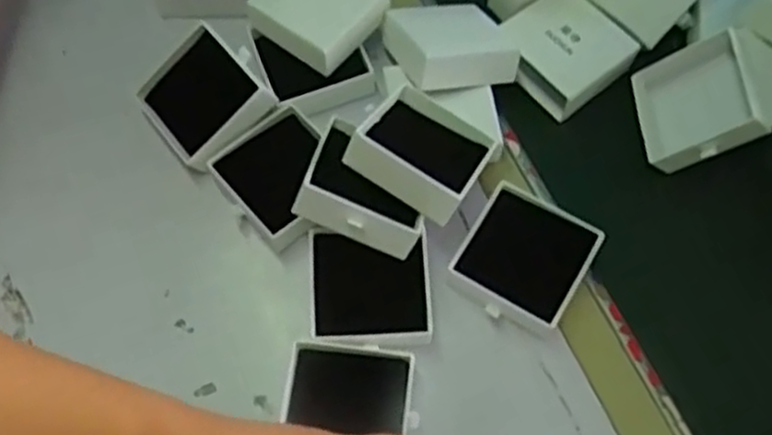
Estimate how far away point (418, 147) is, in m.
0.540
